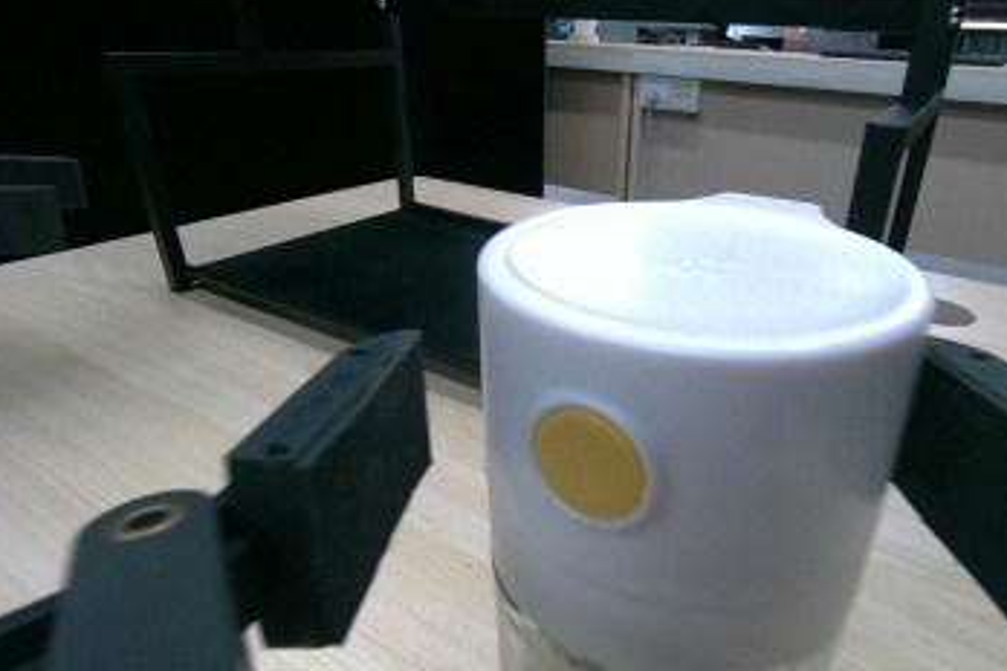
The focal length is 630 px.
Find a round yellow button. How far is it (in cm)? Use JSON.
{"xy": [588, 461], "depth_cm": 6.8}
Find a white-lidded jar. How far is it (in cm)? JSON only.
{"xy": [704, 328], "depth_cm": 6.3}
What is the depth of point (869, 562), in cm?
20.9
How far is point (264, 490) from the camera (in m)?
0.06
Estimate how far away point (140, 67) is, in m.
0.34
